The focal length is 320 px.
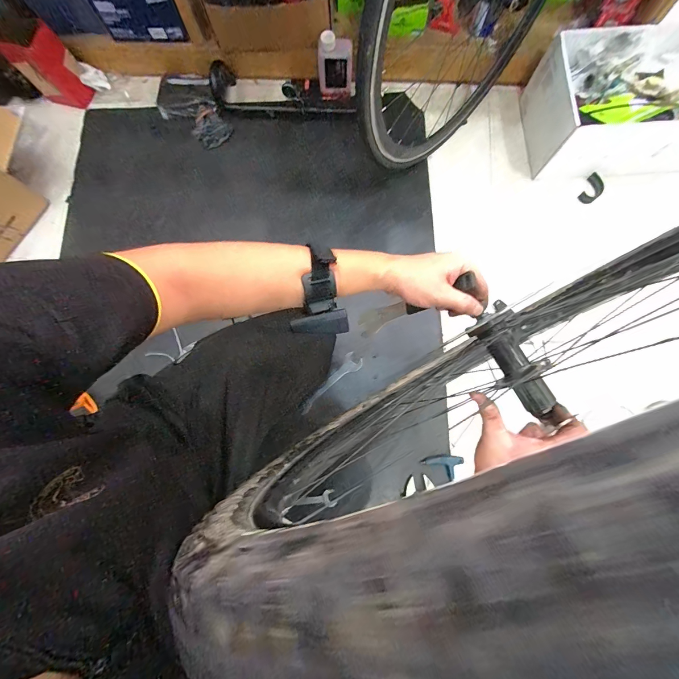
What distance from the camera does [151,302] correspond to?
270 mm

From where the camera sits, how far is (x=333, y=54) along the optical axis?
0.873 m

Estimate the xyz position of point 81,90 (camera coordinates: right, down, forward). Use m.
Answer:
(-0.755, -0.728, 0.937)

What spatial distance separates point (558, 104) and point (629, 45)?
0.538ft

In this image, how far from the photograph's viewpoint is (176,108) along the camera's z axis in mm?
948

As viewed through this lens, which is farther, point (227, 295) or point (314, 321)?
point (314, 321)

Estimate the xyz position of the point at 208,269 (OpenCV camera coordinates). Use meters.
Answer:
(-0.125, -0.067, 0.307)

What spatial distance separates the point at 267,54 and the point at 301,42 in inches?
4.05

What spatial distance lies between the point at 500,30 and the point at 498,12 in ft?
0.129

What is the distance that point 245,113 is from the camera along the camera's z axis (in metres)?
0.927

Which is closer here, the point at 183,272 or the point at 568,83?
the point at 183,272

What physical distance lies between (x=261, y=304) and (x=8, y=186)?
991 millimetres

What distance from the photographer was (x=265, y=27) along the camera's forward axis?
32.57 inches

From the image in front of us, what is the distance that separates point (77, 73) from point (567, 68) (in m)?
1.342

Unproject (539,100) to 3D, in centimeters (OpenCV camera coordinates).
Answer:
(58.0, -69.4, 92.9)

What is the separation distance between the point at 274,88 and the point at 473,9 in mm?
603

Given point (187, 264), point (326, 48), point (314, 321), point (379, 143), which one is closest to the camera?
point (187, 264)

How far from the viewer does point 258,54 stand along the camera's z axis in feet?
2.978

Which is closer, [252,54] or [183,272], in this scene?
[183,272]

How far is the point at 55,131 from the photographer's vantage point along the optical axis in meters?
0.928

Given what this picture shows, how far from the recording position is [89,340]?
24.5 cm

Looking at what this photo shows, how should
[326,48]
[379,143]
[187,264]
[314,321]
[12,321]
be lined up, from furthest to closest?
[326,48]
[379,143]
[314,321]
[187,264]
[12,321]

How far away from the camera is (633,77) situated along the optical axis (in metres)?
0.829
